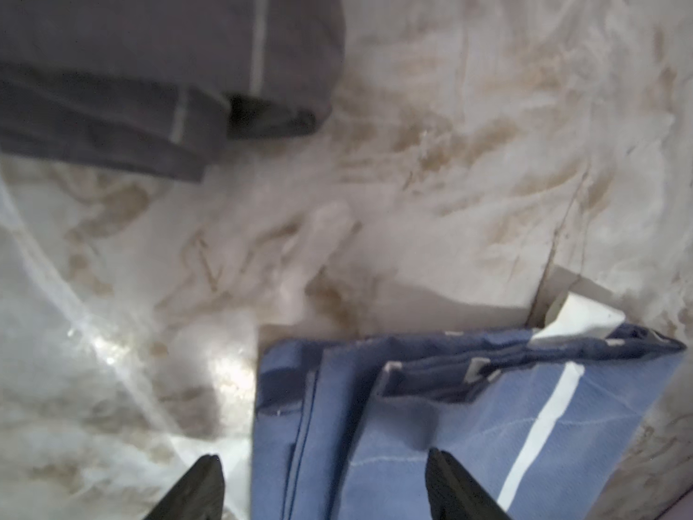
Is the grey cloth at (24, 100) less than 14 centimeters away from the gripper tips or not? yep
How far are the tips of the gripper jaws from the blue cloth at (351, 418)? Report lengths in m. approx. 0.015 meters
